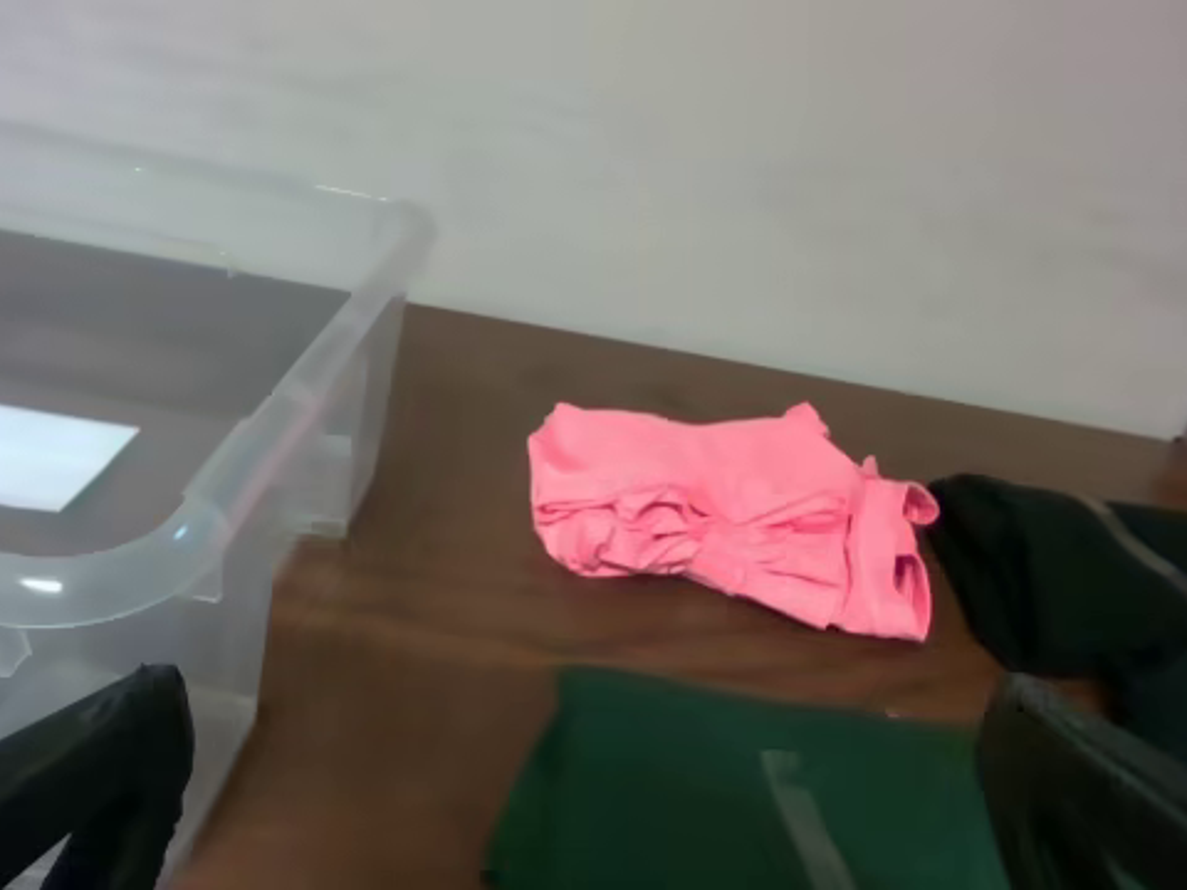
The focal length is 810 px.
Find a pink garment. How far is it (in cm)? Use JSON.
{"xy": [733, 505], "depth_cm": 39.9}
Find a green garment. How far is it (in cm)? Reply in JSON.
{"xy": [691, 787], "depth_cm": 24.4}
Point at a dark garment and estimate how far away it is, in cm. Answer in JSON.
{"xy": [1074, 606], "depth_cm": 36.8}
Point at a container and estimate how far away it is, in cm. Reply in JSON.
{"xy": [53, 273], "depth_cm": 38.9}
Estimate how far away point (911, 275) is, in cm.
60.8
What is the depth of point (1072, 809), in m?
0.08
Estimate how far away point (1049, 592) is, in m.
0.37
